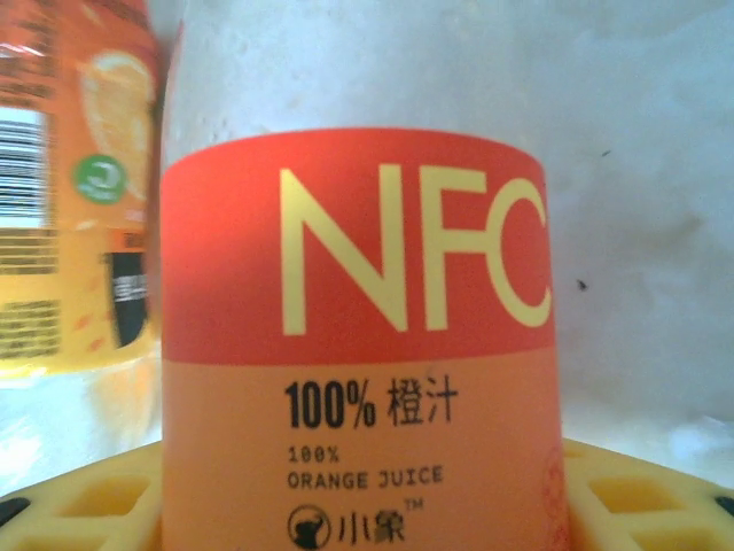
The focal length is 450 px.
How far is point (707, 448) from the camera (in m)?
0.100
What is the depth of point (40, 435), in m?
0.138
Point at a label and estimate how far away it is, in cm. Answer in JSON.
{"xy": [360, 381], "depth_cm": 4.8}
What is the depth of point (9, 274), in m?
0.127
